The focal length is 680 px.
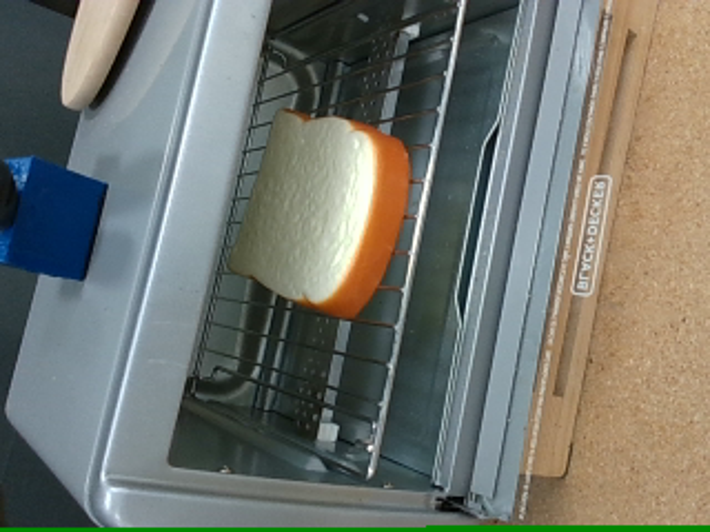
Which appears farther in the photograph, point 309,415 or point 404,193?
point 309,415

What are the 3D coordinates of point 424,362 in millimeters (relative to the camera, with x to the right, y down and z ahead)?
(34, 57, 394)

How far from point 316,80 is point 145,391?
32.5 centimetres

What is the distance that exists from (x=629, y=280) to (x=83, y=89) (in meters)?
0.317

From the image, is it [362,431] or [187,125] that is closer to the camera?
[187,125]

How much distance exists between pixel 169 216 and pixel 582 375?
0.797 ft

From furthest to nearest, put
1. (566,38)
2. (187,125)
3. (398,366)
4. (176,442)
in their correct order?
(398,366) → (566,38) → (176,442) → (187,125)

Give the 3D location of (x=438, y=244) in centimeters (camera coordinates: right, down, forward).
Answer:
(4.3, -1.2, 40.9)

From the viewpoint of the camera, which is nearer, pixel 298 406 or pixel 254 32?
pixel 254 32

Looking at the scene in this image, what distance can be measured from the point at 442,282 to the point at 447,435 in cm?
9.4

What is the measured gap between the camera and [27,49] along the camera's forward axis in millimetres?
524

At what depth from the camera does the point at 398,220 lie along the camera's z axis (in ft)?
1.077

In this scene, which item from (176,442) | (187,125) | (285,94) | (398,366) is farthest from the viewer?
(285,94)

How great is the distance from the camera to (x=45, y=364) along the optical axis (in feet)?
1.176

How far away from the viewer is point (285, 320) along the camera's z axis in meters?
0.502

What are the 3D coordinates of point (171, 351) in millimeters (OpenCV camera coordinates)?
(-79, 35, 275)

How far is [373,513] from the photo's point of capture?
0.305 metres

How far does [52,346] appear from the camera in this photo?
353 mm

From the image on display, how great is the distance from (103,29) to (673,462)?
360 millimetres

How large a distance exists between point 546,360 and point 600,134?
0.436 feet

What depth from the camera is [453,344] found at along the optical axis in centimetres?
38.1

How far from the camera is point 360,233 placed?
0.324 m

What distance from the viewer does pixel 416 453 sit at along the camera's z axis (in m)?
0.381
